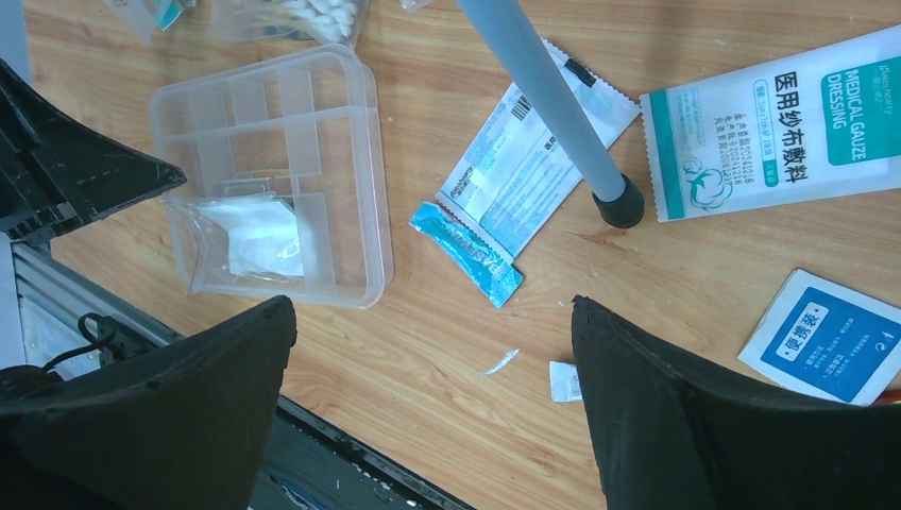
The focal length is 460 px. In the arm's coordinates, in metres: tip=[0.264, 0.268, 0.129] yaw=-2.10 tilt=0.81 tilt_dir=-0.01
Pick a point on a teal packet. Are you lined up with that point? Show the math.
Teal packet: at (495, 276)
Spot straight below the gripper: (535, 248)
Error right in the image ≈ -0.022 m
Error up in the image ≈ -0.018 m
Image right, in the arm's axes = (cos(yaw), sin(yaw)) = (cos(-2.10), sin(-2.10)) = (-0.505, -0.863)
Image up, in the arm's axes = (-sin(yaw), cos(yaw)) = (0.863, -0.505)
Move = error right · image right + error up · image up = -0.022 · (-0.505, -0.863) + (-0.018) · (0.863, -0.505) = (-0.004, 0.028) m
Target = tip + move = (0.264, 0.268) + (-0.004, 0.028) = (0.260, 0.296) m
Length of the move = √((-0.004)² + 0.028²) = 0.028 m
Lined up (within 0.02 m)? 0.028 ≥ 0.02, so no
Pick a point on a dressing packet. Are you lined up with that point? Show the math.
Dressing packet: at (777, 133)
Spot straight below the gripper: (535, 248)
Error right in the image ≈ 0.102 m
Error up in the image ≈ 0.056 m
Image right, in the arm's axes = (cos(yaw), sin(yaw)) = (cos(-2.10), sin(-2.10)) = (-0.505, -0.863)
Image up, in the arm's axes = (-sin(yaw), cos(yaw)) = (0.863, -0.505)
Move = error right · image right + error up · image up = 0.102 · (-0.505, -0.863) + 0.056 · (0.863, -0.505) = (-0.003, -0.116) m
Target = tip + move = (0.264, 0.268) + (-0.003, -0.116) = (0.261, 0.152) m
Length of the move = √((-0.003)² + (-0.116)²) = 0.116 m
Lined up (within 0.02 m)? 0.116 ≥ 0.02, so no
